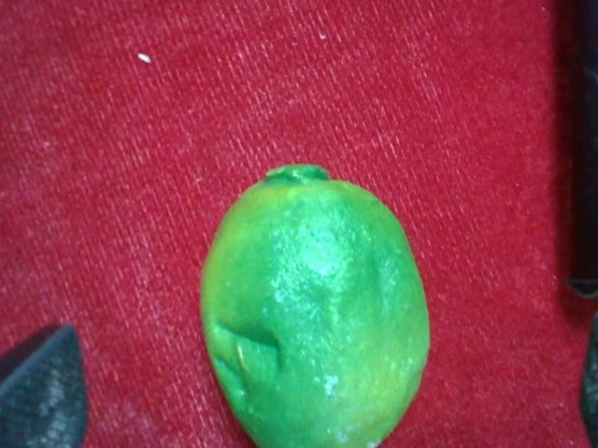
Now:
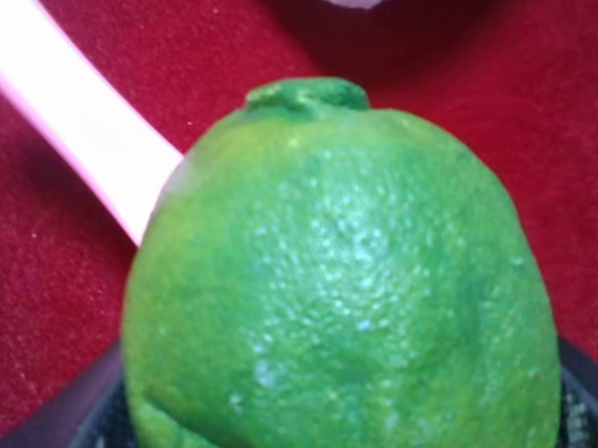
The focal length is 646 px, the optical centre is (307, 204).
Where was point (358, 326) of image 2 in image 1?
moved
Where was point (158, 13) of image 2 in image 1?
out of view
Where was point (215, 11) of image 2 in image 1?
out of view
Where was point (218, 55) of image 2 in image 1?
out of view
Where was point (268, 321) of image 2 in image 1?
moved
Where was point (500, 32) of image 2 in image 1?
out of view
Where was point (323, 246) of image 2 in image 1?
moved
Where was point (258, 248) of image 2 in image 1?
moved
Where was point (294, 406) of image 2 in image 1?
moved
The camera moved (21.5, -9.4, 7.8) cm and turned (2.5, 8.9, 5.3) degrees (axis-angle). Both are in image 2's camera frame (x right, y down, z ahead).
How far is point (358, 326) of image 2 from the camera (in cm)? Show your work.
Match in image 1: it moved, so can't triangulate
Depth by eye ≈ 7.7 cm
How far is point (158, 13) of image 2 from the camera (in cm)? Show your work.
Match in image 1: out of view, so can't triangulate
Depth by eye ≈ 20.4 cm
